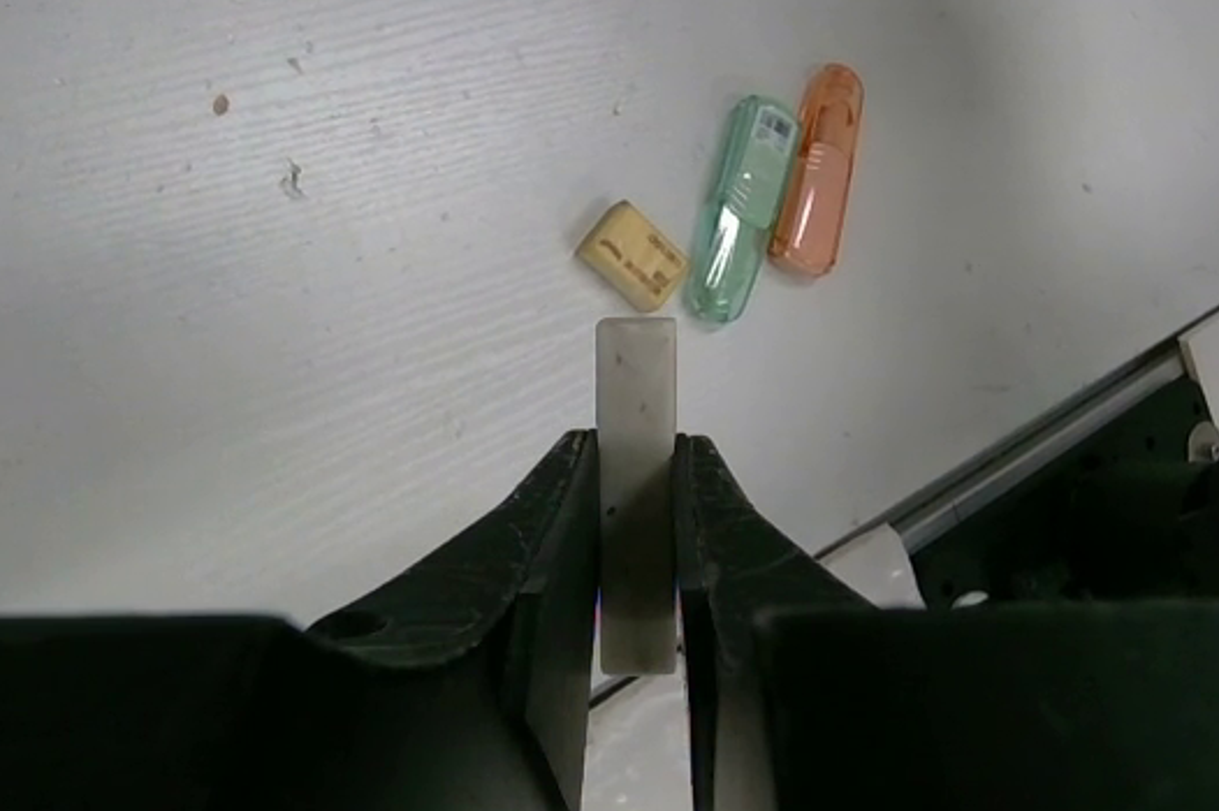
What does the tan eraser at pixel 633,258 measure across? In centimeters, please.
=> approx. 2.3 cm
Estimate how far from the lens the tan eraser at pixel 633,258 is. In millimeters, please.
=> approx. 299 mm
